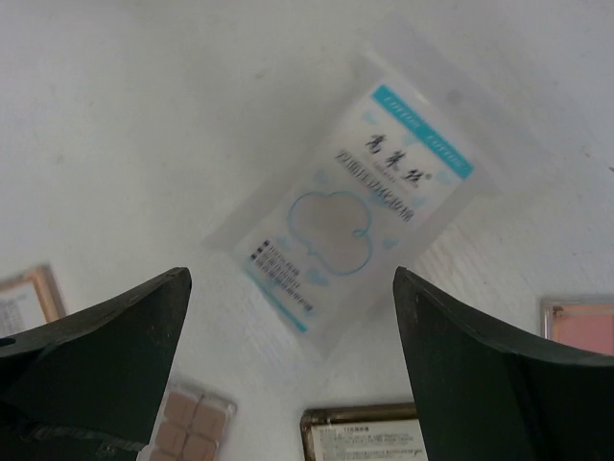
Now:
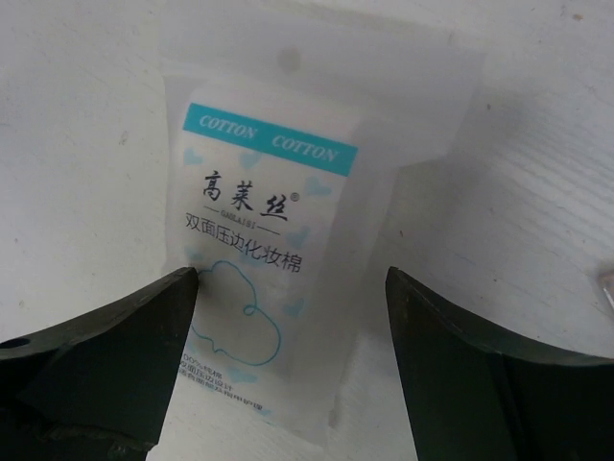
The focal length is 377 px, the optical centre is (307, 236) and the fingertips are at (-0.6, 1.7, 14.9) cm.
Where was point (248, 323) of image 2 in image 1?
[352, 241]
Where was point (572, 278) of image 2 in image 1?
[527, 296]
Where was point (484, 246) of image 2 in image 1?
[488, 260]
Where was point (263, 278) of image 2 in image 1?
[382, 216]
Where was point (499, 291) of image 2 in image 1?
[484, 291]
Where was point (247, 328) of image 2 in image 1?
[348, 245]
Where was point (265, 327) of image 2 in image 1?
[362, 248]
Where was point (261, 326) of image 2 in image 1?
[360, 246]
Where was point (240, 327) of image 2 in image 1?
[343, 242]
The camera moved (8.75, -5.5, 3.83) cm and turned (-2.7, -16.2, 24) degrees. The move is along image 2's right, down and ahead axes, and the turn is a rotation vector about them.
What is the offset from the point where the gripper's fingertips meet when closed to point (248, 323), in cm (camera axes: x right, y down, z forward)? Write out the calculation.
Same point in image 1: (352, 241)
Lens distortion: small
Corrected for the turn = (352, 241) rotated by (2.7, 16.2, -24) degrees = (458, 180)
Shift in x = 458 - 248 = 210 px
Pixels from centre = 458 - 307 = 151 px
Depth = (focal length * move right - pixels from centre * move ahead) / shift = (377 * 8.75 - 151 * 3.83) / 210 = (3298.75 - 578.33) / 210 = 2720.42 / 210 = 13.0 cm
Right of the camera = (x - centre x) * depth / focal length = (248 - 307) * 13.0 / 377 = -2.0 cm
Down from the camera = (y - centre y) * depth / focal length = (323 - 236) * 13.0 / 377 = 3.0 cm
From the fingertips = (right, down, depth) - fingertips = (-2.0, 3.0, 13.0) - (-0.6, 1.7, 14.9) = (-1.4, 1.3, -1.9) cm
Between the fingers? yes
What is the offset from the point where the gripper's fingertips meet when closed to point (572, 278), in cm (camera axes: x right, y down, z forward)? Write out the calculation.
Same point in image 1: (527, 296)
Lens distortion: small
Corrected for the turn = (527, 296) rotated by (2.7, 16.2, -24) degrees = (704, 147)
Shift in x = 704 - 572 = 132 px
Pixels from centre = 704 - 307 = 397 px
Depth = (focal length * move right - pixels from centre * move ahead) / shift = (377 * 8.75 - 397 * 3.83) / 132 = (3298.75 - 1520.51) / 132 = 1778.24 / 132 = 13.5 cm
Right of the camera = (x - centre x) * depth / focal length = (572 - 307) * 13.5 / 377 = 9.5 cm
Down from the camera = (y - centre y) * depth / focal length = (278 - 236) * 13.5 / 377 = 1.5 cm
From the fingertips = (right, down, depth) - fingertips = (9.5, 1.5, 13.5) - (-0.6, 1.7, 14.9) = (10.1, -0.2, -1.4) cm
Between the fingers? no
